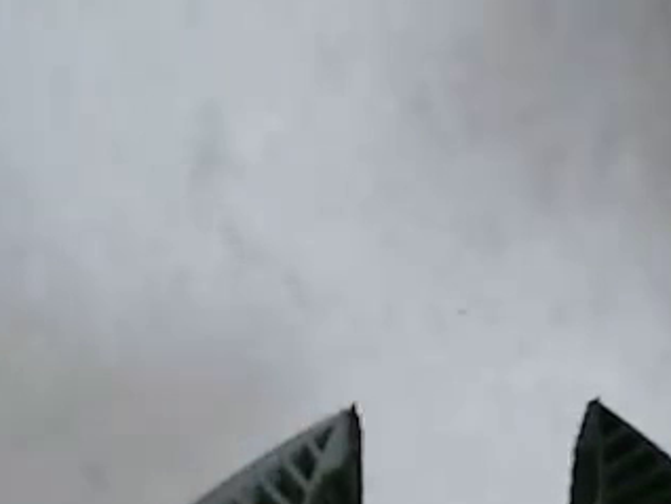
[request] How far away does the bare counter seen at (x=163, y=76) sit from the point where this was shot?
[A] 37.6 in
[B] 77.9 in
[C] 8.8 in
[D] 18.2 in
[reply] C
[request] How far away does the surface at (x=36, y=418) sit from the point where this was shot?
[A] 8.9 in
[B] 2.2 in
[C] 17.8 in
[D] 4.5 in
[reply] A
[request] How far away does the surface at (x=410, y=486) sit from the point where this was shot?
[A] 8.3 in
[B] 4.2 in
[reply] A
